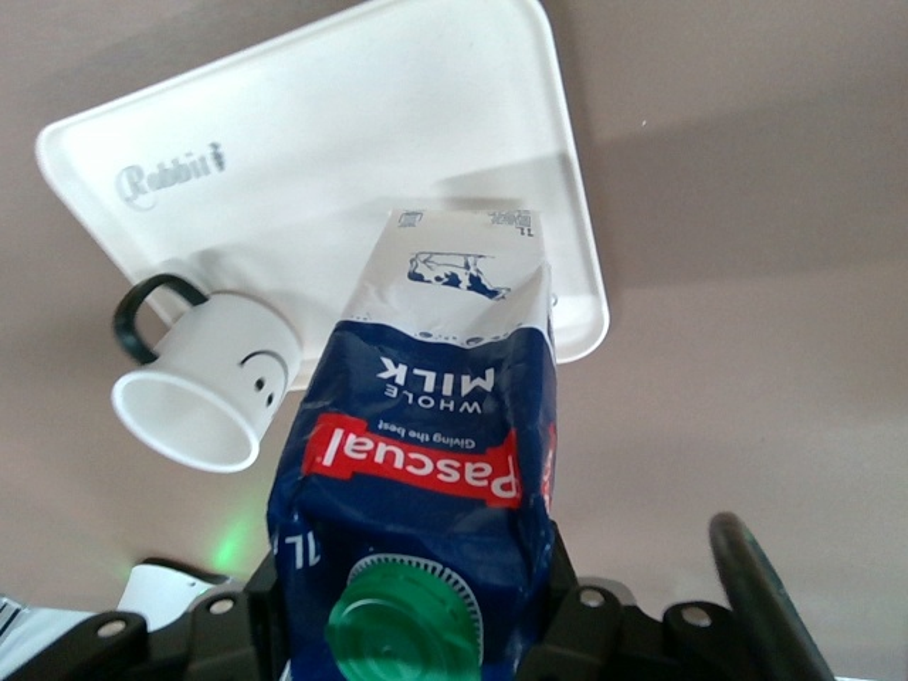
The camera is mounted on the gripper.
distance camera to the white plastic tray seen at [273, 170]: 30.8 cm.
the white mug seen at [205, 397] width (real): 10.4 cm.
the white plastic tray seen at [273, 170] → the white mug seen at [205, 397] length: 16.9 cm.
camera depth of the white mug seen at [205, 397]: 37.9 cm.
